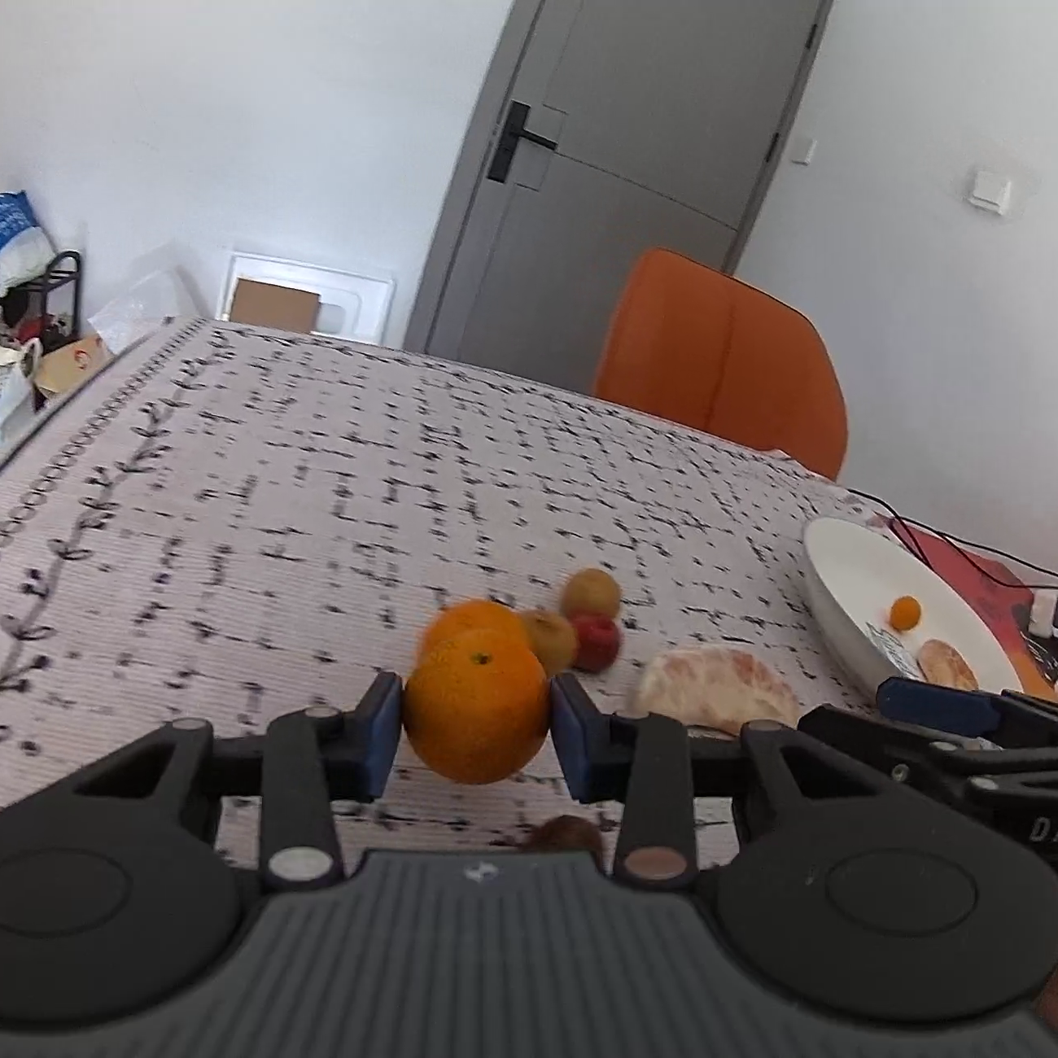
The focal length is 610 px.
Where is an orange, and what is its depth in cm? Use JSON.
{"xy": [478, 696], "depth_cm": 13.5}
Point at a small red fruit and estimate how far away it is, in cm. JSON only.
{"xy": [600, 633], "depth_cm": 23.7}
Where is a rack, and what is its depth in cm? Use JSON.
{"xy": [62, 273], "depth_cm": 127.3}
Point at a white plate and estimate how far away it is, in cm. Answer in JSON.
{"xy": [858, 570], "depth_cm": 37.6}
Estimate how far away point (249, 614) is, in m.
0.207
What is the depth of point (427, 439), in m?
0.364
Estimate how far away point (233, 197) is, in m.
1.344
